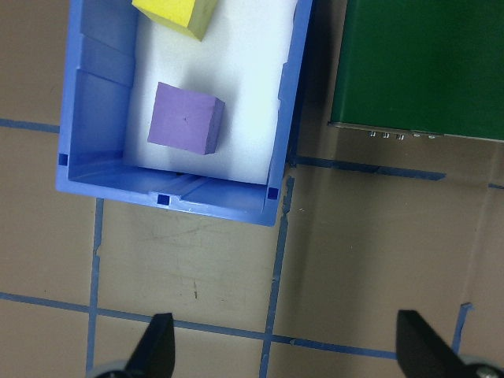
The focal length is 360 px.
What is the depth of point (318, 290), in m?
0.472
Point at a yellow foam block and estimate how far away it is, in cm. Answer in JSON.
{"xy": [187, 16], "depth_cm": 35.0}
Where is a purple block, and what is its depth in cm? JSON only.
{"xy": [186, 116], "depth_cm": 36.0}
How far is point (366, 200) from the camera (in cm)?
45.0
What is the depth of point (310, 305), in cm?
47.6
